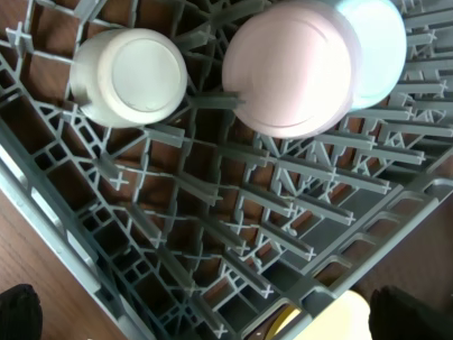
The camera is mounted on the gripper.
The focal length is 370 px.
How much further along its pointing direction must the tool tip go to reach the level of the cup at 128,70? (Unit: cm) 15.9 centimeters
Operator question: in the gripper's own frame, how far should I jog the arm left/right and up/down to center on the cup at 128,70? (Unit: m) 0.045 meters to the left and 0.034 meters up
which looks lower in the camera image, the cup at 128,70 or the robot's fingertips the robot's fingertips
